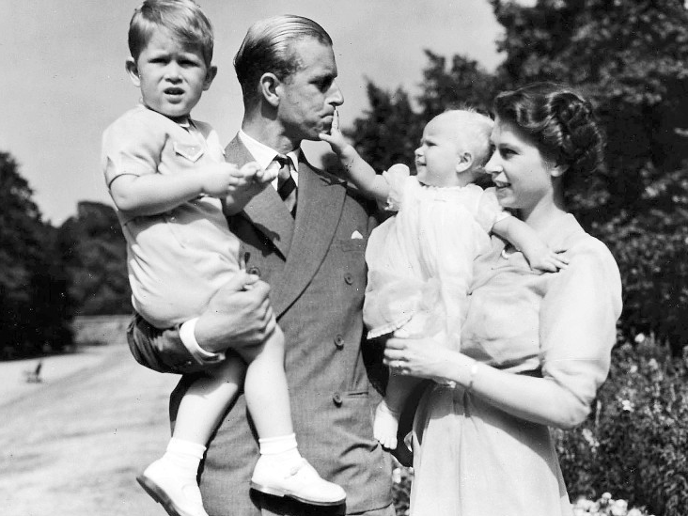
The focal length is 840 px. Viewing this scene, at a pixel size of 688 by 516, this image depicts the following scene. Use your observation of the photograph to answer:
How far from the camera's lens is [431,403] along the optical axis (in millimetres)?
2821

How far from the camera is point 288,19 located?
302cm

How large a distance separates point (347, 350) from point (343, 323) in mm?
91

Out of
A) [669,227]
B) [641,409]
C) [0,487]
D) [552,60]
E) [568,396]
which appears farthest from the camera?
[552,60]

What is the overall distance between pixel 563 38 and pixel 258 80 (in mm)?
16447

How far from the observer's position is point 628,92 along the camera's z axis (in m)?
14.3

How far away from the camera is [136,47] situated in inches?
111

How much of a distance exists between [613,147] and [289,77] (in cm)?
1335

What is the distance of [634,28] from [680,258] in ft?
22.1

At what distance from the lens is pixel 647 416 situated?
6.01 m

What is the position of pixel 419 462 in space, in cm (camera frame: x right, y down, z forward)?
(25, 68, 279)

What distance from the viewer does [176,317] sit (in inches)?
106

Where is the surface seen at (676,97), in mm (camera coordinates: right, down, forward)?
(5535, -2677, 13995)

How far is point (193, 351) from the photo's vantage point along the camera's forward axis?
2594mm

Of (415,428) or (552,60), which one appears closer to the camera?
(415,428)

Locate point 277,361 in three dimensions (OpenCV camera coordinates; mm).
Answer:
(-214, 334, 2726)

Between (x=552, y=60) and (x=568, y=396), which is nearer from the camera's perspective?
(x=568, y=396)

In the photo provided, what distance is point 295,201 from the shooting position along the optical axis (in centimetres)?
309

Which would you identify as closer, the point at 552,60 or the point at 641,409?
the point at 641,409

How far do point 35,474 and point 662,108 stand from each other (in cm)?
1140

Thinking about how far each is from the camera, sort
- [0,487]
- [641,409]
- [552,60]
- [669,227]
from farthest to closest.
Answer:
1. [552,60]
2. [669,227]
3. [0,487]
4. [641,409]

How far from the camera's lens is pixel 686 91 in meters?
13.8

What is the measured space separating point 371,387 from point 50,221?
1493 inches
